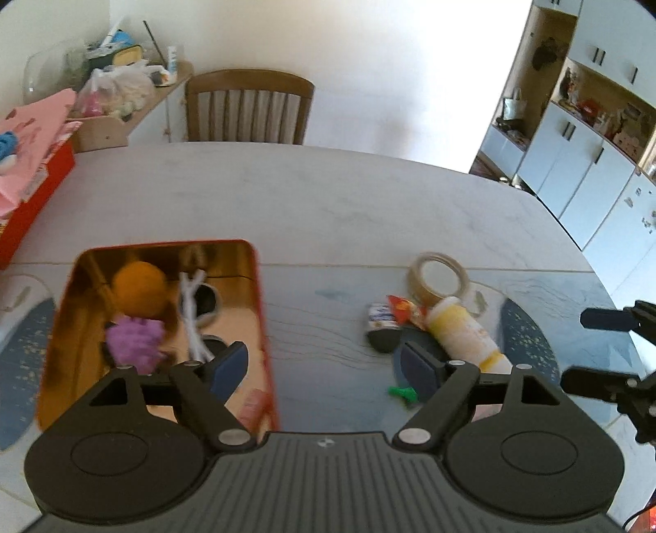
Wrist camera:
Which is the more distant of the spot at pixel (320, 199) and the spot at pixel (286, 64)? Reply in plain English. Of the spot at pixel (320, 199) and the spot at pixel (286, 64), the more distant from the viewpoint is the spot at pixel (286, 64).
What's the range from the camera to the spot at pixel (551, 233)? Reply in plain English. From where the picture was taken, the spot at pixel (551, 233) is about 52.7 cm away.
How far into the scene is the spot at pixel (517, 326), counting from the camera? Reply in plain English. The estimated depth of the spot at pixel (517, 326) from the camera is 33.9 cm.
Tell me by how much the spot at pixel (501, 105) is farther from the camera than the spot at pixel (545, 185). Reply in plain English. The range offset of the spot at pixel (501, 105) beyond the spot at pixel (545, 185) is 38.3 cm.
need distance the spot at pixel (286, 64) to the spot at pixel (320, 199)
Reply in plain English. A straight line from the spot at pixel (286, 64) to the spot at pixel (320, 199) would be 81.2 cm long.
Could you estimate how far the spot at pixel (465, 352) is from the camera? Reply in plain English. From where the picture was taken, the spot at pixel (465, 352) is about 25.9 cm away.
